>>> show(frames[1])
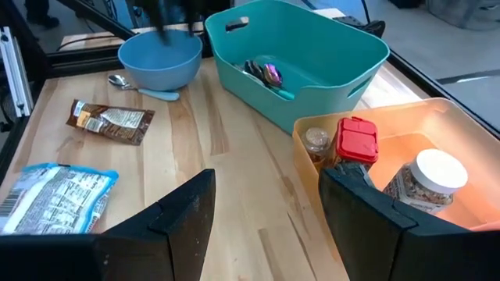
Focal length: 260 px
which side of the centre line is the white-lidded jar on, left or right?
Right
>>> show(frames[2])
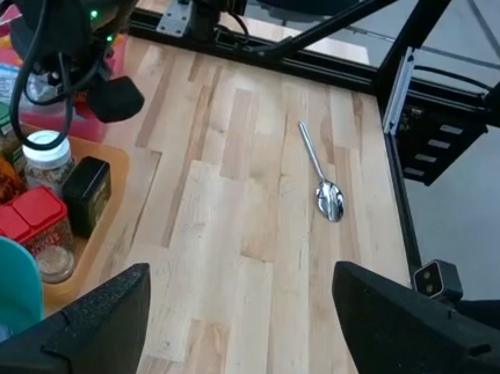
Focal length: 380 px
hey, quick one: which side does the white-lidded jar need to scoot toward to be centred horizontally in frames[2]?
Right
